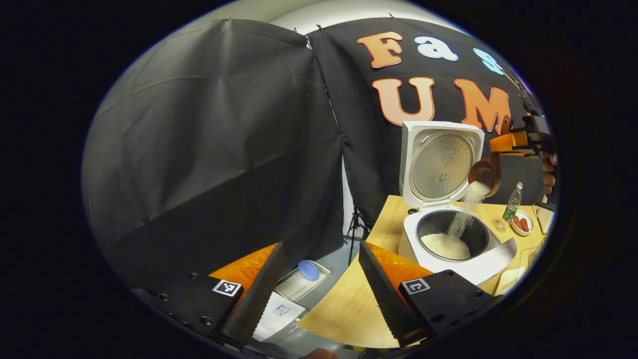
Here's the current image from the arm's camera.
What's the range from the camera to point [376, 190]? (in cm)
Somewhere near 106.2 centimeters.
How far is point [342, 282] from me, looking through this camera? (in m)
0.353 meters from the camera.
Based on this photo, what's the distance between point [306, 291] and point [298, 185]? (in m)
Just about 0.927 meters.
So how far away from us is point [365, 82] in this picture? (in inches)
It's about 29.8 inches away.
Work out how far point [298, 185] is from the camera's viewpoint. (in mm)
746 millimeters, roughly.
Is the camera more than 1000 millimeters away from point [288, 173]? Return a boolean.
False
